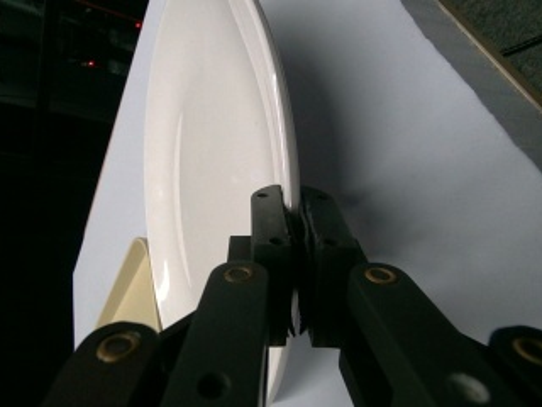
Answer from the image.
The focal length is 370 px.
the plate at (212,153) to pixel (361,156) dist = 102 mm
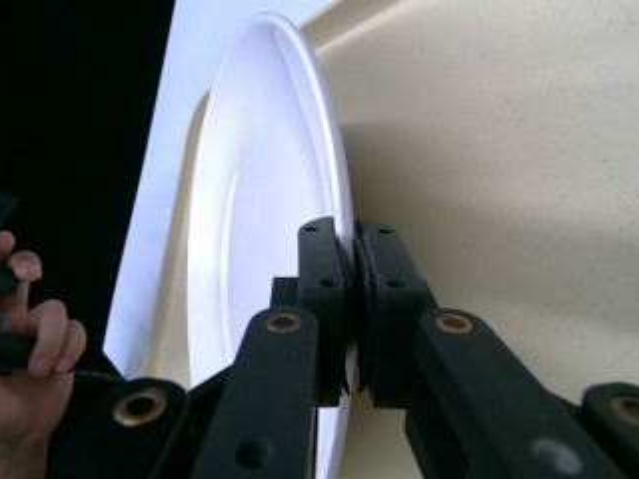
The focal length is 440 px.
pixel (348,274) to pixel (612,272) dist = 63 mm
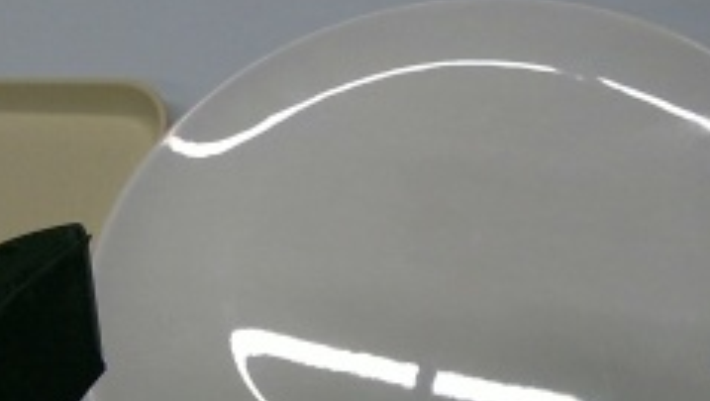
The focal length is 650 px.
the plate at (479,268) to pixel (634,292) dist = 39 mm
